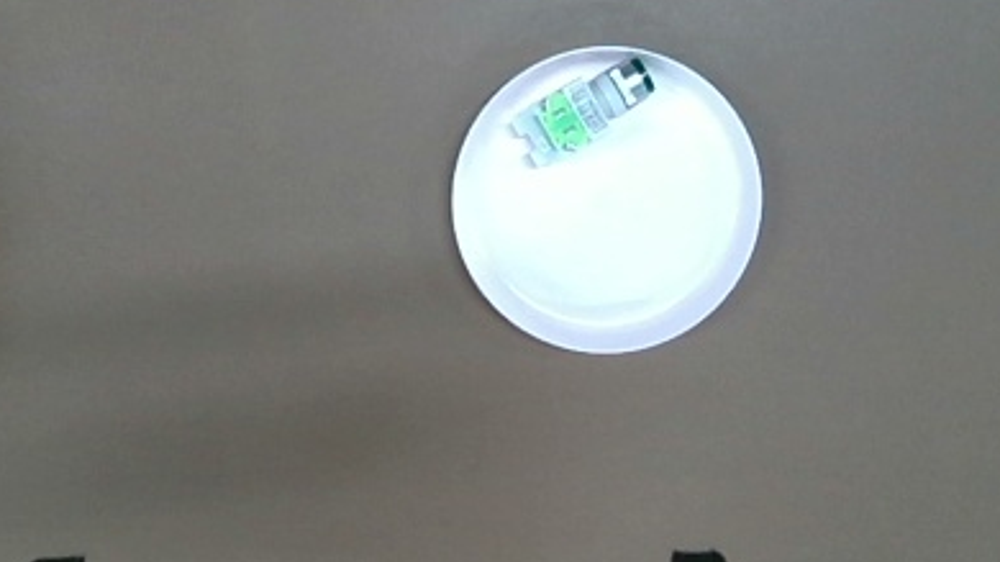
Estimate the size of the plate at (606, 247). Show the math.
Real size ≈ 18.4 cm
Edge pixels: (452, 200), (760, 200)
Size in pixels = 760 - 452 = 308 px
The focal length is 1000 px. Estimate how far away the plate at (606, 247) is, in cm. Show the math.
Depth = focal length * real size / size in pixels = 1000 * 18.4 / 308 = 59.7 cm
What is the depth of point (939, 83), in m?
0.591
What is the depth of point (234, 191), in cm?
61.8
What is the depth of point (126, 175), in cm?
62.0
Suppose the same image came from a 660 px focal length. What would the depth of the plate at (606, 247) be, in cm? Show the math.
Depth = focal length * real size / size in pixels = 660 * 18.4 / 308 = 39.4 cm
